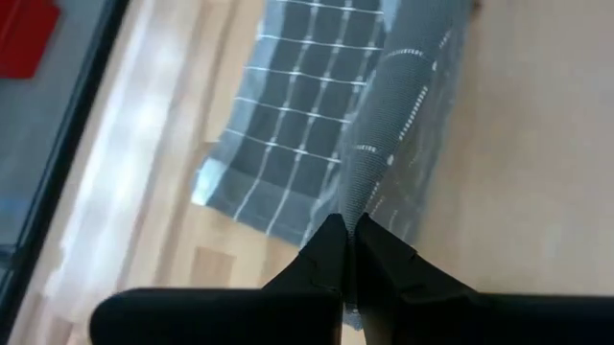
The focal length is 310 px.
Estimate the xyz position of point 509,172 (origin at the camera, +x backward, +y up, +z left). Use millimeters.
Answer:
(-220, 3, -143)

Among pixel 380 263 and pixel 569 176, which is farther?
pixel 569 176

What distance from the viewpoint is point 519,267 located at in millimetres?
203

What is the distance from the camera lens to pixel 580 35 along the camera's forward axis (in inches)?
8.92

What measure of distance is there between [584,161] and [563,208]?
0.035 metres

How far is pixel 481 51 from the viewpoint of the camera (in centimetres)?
25.0

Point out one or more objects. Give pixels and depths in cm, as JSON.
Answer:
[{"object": "grey towel", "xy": [357, 192], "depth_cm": 10.2}]

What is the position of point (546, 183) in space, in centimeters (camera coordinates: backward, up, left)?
(-21.0, -0.5, -16.2)

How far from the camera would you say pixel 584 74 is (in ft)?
0.719

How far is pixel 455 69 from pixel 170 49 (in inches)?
12.84

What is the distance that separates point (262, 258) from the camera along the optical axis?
26.3 cm

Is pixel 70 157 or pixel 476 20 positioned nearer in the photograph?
pixel 476 20

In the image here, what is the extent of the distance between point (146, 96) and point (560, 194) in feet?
1.365

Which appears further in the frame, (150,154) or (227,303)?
(150,154)

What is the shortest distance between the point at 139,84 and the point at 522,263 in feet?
1.413

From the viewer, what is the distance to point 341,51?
10.91 inches

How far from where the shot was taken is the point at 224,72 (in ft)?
1.114

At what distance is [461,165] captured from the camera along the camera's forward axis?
233mm
